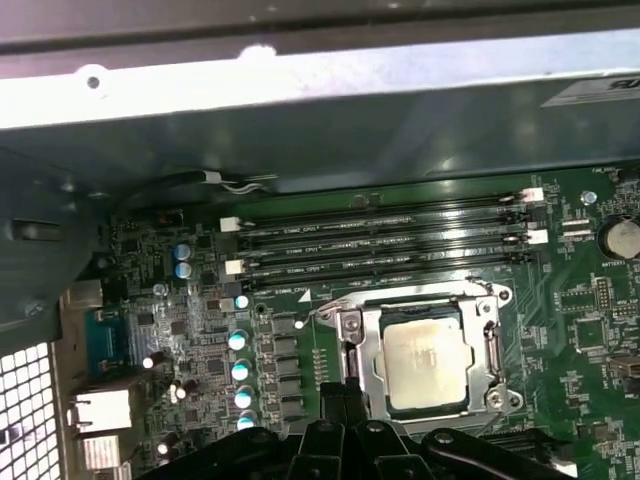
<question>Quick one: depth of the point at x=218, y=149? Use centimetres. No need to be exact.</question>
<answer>~12 centimetres</answer>
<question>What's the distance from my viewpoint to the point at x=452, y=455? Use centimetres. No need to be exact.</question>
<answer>~10 centimetres</answer>
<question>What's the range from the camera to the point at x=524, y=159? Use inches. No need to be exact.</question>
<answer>~7 inches</answer>
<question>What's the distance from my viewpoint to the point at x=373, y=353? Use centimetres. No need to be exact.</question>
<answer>~20 centimetres</answer>
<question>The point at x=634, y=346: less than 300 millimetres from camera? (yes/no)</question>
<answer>Yes</answer>
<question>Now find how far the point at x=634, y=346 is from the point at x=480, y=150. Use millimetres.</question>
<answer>~150 millimetres</answer>
